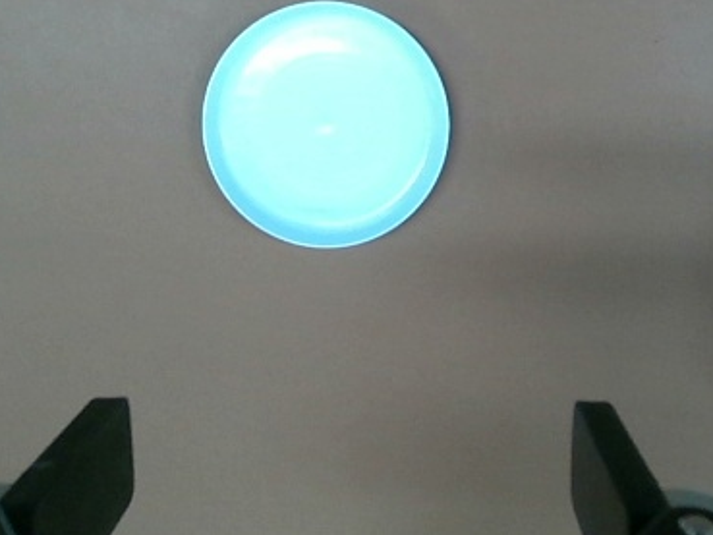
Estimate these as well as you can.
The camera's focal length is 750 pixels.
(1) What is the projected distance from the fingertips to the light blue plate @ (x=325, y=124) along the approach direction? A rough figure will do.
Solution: 42 centimeters.
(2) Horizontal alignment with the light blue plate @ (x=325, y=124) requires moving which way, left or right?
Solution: Left.
